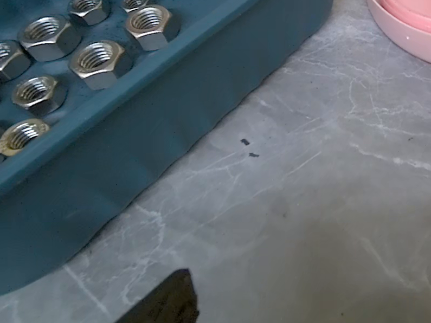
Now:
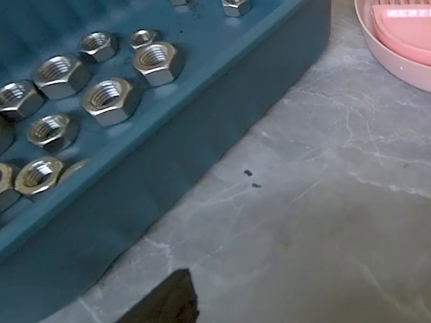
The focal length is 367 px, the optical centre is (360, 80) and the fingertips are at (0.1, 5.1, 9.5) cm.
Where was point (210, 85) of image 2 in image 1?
[203, 42]
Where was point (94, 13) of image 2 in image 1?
out of view
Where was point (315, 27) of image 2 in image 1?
out of view
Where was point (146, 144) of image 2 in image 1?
[132, 102]
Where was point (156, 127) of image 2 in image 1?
[144, 84]
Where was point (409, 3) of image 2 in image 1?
out of view
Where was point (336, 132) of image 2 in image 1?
[339, 103]
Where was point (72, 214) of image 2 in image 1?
[53, 174]
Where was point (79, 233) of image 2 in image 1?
[63, 195]
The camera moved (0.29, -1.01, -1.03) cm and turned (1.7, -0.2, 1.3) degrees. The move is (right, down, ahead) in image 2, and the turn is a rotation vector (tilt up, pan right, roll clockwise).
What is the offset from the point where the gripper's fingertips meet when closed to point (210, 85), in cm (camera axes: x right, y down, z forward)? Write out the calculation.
In image 1: (203, 42)
Lens distortion: small, but non-square pixels can throw off triangulation
Estimated depth: about 15.6 cm
Right of the camera = (x - centre x) * depth / focal length = (210 - 360) * 15.6 / 367 = -6.4 cm
Down from the camera = (y - centre y) * depth / focal length = (85 - 80) * 15.6 / 367 = 0.2 cm
From the fingertips = (right, down, depth) - fingertips = (-6.4, 0.2, 15.6) - (0.1, 5.1, 9.5) = (-6.5, -4.9, 6.1) cm
Between the fingers? no
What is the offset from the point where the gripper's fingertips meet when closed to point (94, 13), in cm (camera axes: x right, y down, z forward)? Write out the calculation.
In image 1: out of view, so can't triangulate
Estimated depth: about 25.4 cm
Right of the camera: about -18.6 cm
Down from the camera: about -4.4 cm
From the fingertips = (right, down, depth) - fingertips = (-18.6, -4.4, 25.4) - (0.1, 5.1, 9.5) = (-18.7, -9.5, 15.9) cm
Between the fingers? no
